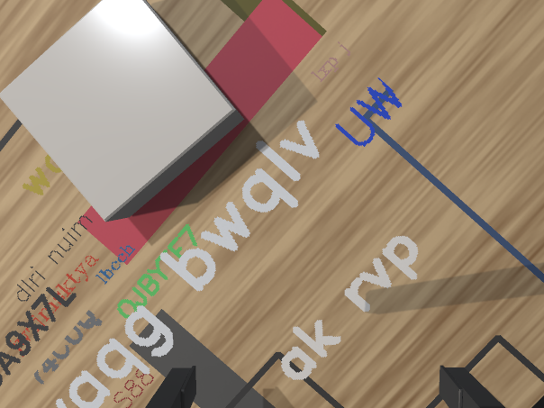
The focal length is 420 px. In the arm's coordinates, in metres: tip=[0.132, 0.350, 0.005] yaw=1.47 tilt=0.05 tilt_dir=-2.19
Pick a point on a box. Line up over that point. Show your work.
Box: at (121, 105)
Spot straight below the gripper: (314, 328)
Error right in the picture ≈ -0.070 m
Error up in the picture ≈ 0.089 m
Picture right, in the arm's axes = (cos(yaw), sin(yaw)) = (cos(1.47), sin(1.47)) = (0.101, 0.995)
Picture up, in the arm's axes = (-sin(yaw), cos(yaw)) = (-0.995, 0.101)
Move = error right * picture right + error up * picture up = -0.070 * (0.101, 0.995) + 0.089 * (-0.995, 0.101) = (-0.096, -0.061) m
Target = tip + move = (0.132, 0.350) + (-0.096, -0.061) = (0.036, 0.289) m
Distance to move = sqrt((-0.096)^2 + (-0.061)^2) = 0.114 m
Lined up already (within 0.02 m)? 0.114 >= 0.02, so no
